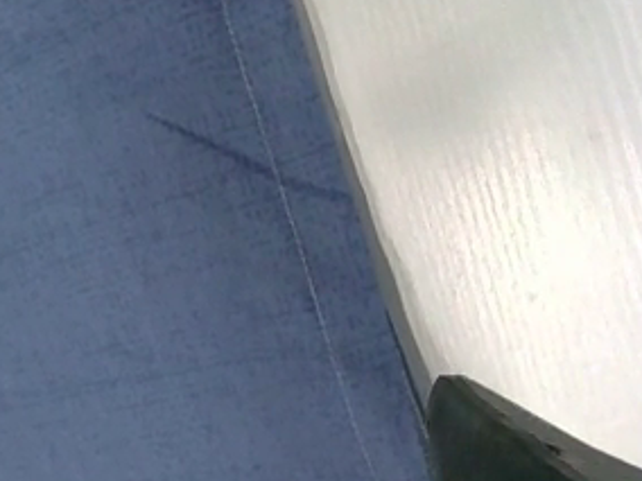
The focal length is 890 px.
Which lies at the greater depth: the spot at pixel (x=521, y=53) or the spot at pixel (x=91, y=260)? the spot at pixel (x=91, y=260)
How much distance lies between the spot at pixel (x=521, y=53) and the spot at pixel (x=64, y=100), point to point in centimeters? about 15.0cm
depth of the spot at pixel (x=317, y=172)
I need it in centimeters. about 28.0cm
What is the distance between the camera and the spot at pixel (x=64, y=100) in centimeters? about 30.1cm
